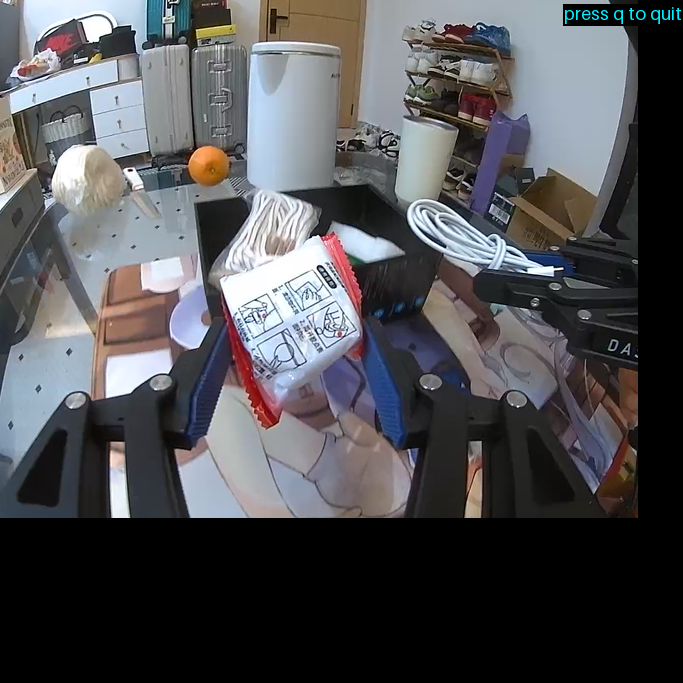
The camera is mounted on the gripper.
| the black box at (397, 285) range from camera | 22 cm |
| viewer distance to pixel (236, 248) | 20 cm |
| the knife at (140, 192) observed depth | 41 cm |
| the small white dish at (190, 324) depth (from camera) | 23 cm |
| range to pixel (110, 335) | 20 cm |
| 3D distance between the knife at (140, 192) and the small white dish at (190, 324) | 29 cm |
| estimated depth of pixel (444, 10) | 136 cm |
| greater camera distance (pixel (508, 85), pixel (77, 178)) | Pixel (508, 85) |
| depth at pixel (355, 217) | 32 cm |
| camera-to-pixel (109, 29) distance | 122 cm |
